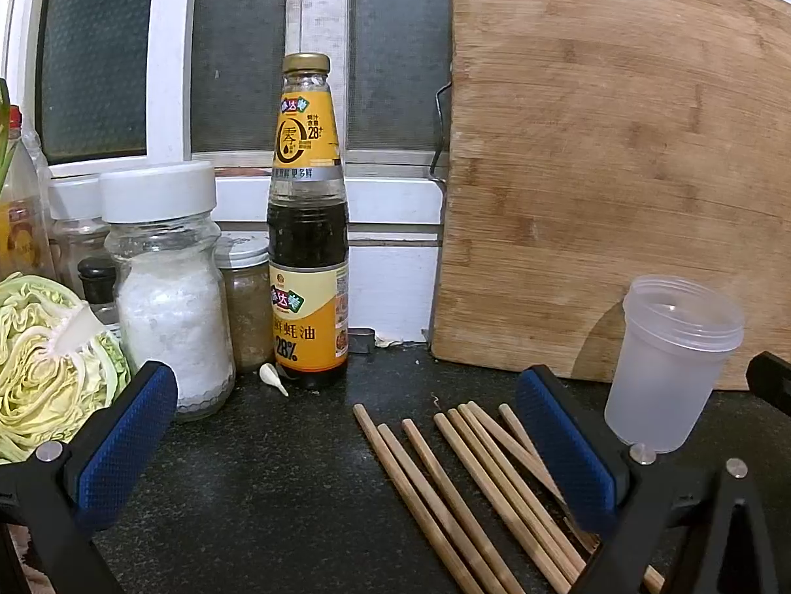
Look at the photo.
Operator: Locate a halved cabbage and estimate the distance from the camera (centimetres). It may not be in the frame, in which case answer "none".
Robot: [19, 375], 17.3 cm
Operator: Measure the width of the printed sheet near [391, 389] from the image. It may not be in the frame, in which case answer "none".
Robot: none
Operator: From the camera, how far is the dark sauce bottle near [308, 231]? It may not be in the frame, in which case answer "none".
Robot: 26.9 cm from the camera.
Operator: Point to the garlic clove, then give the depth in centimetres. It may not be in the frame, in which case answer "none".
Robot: [274, 379], 30.1 cm
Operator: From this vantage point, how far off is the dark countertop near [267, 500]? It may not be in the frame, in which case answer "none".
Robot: Its depth is about 19.1 cm.
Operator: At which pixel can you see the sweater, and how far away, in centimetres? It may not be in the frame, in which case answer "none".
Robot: none
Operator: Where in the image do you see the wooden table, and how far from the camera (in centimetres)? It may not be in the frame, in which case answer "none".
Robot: none
